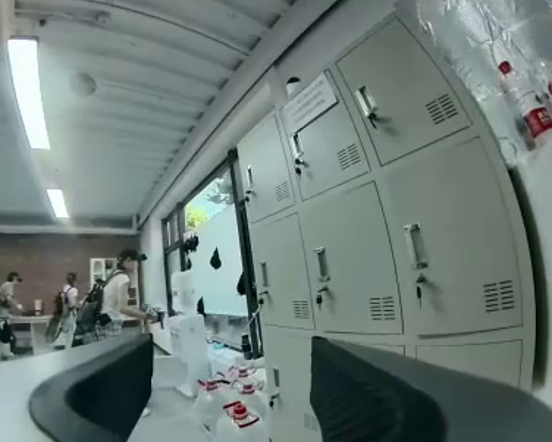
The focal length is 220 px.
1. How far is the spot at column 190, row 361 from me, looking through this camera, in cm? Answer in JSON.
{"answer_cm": 188.0}
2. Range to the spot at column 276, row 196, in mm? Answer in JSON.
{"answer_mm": 904}
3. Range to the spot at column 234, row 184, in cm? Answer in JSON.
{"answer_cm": 232.6}
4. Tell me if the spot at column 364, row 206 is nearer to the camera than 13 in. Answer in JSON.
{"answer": false}
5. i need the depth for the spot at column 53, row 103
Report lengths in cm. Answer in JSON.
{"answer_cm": 129.0}
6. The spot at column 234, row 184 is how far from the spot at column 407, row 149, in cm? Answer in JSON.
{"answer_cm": 194.7}
